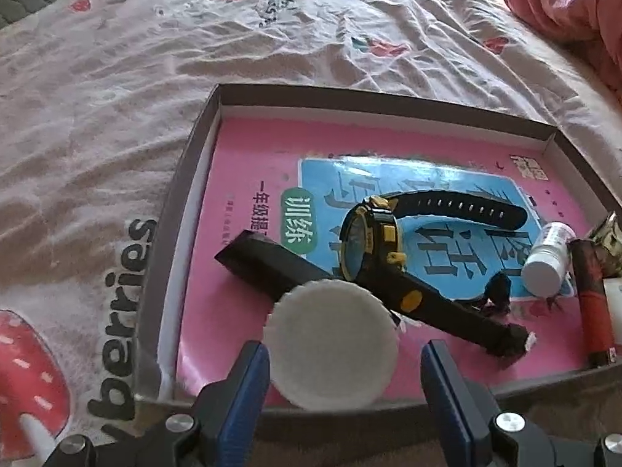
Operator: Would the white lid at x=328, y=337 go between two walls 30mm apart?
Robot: No.
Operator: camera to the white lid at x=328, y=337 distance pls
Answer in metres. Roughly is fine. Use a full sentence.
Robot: From where the picture was taken, the white lid at x=328, y=337 is about 0.11m away.
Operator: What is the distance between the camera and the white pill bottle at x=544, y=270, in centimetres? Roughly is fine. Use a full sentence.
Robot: The z-distance from the camera to the white pill bottle at x=544, y=270 is 19cm.
